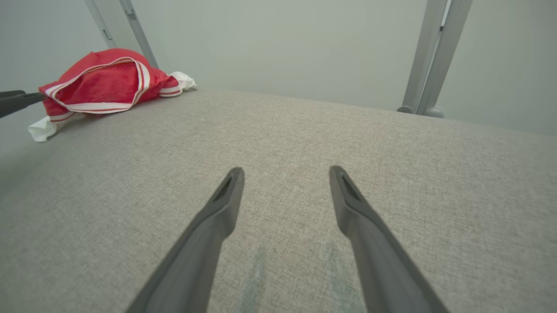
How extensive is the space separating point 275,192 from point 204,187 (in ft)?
0.22

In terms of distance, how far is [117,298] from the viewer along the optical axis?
13.6 centimetres

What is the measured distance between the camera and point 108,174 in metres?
0.24

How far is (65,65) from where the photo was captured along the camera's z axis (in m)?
0.68

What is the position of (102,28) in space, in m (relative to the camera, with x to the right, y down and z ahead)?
(-0.637, -0.464, 0.737)

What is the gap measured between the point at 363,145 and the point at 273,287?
161 millimetres

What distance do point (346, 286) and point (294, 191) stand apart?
3.13 inches

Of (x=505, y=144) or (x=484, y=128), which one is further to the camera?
(x=484, y=128)

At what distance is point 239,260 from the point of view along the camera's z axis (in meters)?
0.14

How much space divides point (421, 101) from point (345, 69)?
20.5cm

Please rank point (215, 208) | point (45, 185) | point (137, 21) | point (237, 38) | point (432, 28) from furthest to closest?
1. point (137, 21)
2. point (237, 38)
3. point (432, 28)
4. point (45, 185)
5. point (215, 208)

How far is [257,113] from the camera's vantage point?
0.31 m

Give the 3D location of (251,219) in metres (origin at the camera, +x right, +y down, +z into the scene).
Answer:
(-0.021, 0.050, 0.168)

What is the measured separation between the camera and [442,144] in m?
0.22

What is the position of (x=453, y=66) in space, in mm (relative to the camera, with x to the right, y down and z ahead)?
(378, -196, 451)

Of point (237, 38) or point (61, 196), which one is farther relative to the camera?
point (237, 38)

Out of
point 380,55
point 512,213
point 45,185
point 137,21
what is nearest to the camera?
point 512,213

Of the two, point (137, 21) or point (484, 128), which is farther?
point (137, 21)

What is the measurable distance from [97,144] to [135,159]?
3.83 inches

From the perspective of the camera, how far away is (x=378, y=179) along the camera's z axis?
18.5 cm

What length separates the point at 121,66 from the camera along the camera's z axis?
380mm

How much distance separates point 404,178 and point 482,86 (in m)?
0.45

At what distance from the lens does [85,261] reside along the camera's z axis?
0.16 m
